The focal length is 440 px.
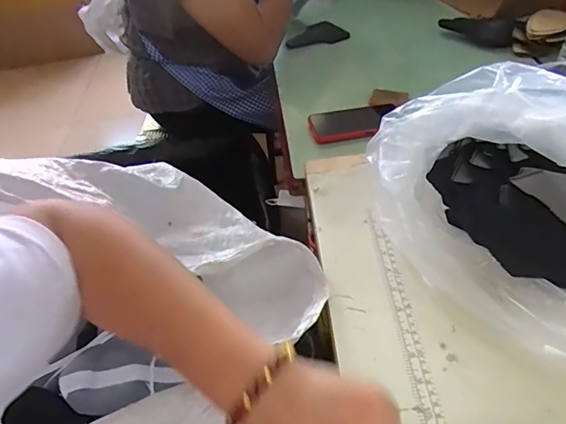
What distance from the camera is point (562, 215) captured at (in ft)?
1.48

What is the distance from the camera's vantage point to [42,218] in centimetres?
34.3

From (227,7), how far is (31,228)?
681 mm

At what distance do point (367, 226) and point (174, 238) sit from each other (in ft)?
0.85

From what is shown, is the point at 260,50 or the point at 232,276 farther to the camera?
the point at 260,50

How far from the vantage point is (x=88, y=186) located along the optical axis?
60.7 cm

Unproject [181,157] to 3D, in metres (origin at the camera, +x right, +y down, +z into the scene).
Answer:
(-0.249, -0.135, 1.085)

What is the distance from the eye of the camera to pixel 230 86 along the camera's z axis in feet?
3.46

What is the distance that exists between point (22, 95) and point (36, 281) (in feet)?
8.82

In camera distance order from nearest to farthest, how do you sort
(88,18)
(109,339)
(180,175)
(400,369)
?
(400,369) → (109,339) → (180,175) → (88,18)

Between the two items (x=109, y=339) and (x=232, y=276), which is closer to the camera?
(x=232, y=276)

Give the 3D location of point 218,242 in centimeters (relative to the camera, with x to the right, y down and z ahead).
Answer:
(-8.4, 3.9, 56.9)

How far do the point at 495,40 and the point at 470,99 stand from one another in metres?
0.60

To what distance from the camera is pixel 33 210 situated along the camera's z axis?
0.35 meters

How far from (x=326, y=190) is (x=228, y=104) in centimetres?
54.5

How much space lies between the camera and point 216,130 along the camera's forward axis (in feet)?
3.44

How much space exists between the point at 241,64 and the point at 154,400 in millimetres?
849

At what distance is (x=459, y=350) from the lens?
0.42 meters

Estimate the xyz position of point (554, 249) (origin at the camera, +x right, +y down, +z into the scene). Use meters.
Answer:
(0.266, 0.037, 0.431)

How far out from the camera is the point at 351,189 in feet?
1.93

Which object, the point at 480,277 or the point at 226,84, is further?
the point at 226,84

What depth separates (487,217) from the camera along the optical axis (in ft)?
1.49

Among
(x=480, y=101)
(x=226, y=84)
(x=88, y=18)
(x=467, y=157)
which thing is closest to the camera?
(x=480, y=101)
